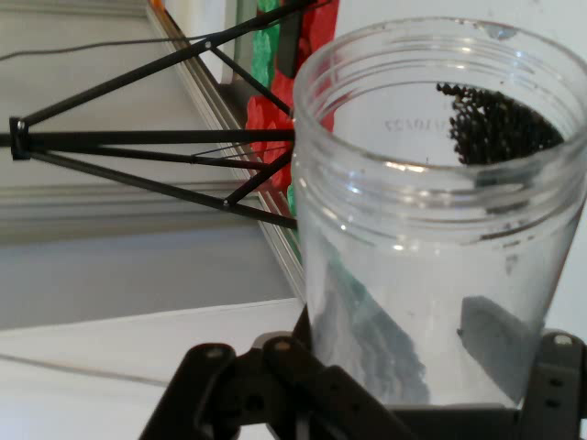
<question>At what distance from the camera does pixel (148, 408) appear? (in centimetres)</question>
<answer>Approximately 73cm.</answer>
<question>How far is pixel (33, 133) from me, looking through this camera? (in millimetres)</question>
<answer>Approximately 785mm.</answer>
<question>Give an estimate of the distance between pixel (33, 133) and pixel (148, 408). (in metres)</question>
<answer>Approximately 0.41m.</answer>
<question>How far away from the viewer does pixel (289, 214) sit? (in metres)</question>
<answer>Approximately 1.04m.</answer>
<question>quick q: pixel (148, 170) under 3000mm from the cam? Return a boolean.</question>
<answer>True</answer>
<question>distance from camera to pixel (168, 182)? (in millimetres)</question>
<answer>Approximately 1094mm.</answer>
